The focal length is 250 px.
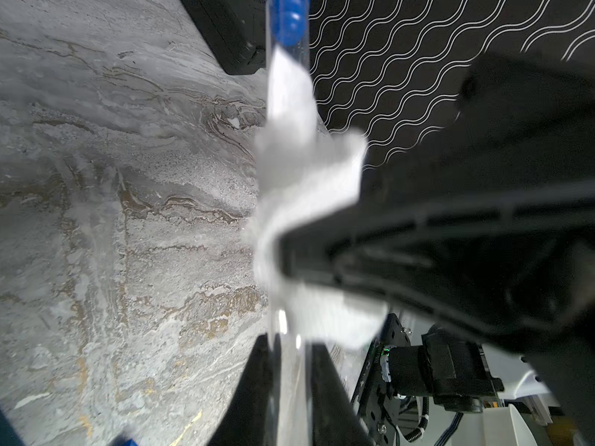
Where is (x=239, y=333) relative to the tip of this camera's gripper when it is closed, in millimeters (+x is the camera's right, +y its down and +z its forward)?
(-59, 61, 166)

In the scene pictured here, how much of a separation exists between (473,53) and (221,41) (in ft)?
1.502

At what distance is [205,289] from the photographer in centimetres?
25.2

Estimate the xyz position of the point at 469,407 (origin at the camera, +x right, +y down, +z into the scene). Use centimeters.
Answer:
(21.7, 21.8, 33.1)

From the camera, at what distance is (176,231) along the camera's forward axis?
0.249 m

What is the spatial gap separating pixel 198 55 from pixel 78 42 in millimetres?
152

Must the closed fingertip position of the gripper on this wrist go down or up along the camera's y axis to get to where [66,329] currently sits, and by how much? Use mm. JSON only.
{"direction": "down", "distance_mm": 23}

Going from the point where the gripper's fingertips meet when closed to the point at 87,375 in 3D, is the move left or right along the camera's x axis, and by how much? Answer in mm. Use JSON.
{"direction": "left", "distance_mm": 142}

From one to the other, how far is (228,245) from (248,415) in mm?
235

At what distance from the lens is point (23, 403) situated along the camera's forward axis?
14.9 cm

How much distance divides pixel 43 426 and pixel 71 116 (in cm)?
21.7

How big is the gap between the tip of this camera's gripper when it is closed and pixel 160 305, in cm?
16.9

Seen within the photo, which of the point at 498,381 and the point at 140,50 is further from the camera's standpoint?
the point at 498,381

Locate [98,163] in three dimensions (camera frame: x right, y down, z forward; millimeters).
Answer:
(-177, -50, 217)

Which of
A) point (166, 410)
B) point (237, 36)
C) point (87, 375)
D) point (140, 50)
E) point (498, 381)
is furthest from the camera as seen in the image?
point (237, 36)

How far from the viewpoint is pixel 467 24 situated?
450mm

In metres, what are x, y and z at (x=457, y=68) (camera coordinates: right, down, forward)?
(0.311, -0.282, 0.479)

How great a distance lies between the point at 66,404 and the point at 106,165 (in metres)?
0.171

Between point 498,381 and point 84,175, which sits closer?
point 84,175

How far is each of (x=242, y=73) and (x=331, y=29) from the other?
0.984ft

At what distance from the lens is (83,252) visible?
0.190 metres

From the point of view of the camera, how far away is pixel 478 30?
44.6cm

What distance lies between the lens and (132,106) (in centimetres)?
25.7

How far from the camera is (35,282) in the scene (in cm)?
16.7

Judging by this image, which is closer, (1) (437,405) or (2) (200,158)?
(2) (200,158)

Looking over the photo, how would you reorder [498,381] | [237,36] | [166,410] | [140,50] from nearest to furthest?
[166,410], [140,50], [498,381], [237,36]

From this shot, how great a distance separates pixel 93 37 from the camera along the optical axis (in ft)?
0.819
